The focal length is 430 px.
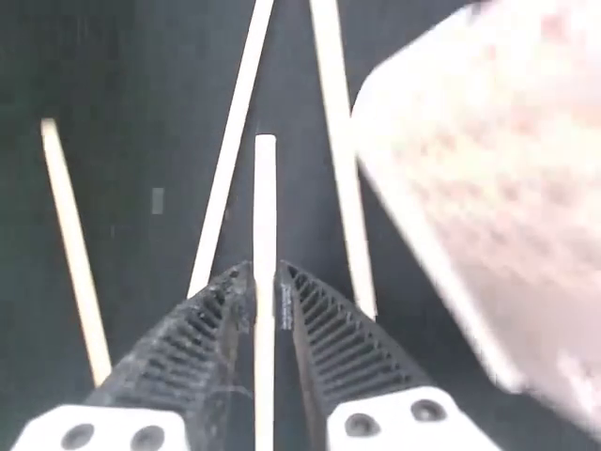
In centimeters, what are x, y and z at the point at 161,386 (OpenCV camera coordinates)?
(-2.6, 3.3, 8.4)

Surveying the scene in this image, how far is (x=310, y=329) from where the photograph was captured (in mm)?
103

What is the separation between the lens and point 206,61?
15.8 centimetres

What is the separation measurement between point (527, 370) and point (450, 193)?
0.283 ft

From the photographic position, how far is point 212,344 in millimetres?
97

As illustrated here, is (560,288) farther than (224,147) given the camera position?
No

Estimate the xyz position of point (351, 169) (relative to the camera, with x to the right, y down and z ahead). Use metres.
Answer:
(0.023, -0.020, 0.169)

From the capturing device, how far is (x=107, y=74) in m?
0.15

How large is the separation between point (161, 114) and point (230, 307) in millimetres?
84

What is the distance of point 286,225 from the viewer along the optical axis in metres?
0.17

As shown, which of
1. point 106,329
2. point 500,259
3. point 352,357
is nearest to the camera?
point 352,357

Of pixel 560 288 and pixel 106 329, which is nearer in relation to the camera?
pixel 560 288

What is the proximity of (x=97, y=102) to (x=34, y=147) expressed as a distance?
2.7 cm

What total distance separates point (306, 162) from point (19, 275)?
111mm

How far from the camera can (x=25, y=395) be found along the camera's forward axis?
0.503 ft

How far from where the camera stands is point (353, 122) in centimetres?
16.8

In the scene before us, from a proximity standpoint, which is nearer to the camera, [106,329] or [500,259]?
[500,259]

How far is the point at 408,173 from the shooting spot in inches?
6.02

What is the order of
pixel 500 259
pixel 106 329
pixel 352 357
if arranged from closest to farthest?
1. pixel 352 357
2. pixel 500 259
3. pixel 106 329

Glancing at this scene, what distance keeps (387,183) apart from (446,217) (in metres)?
0.03

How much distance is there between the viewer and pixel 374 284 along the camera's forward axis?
6.86 inches

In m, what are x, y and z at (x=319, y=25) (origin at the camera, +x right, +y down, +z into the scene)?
(0.009, -0.074, 0.163)

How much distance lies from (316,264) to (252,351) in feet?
0.14
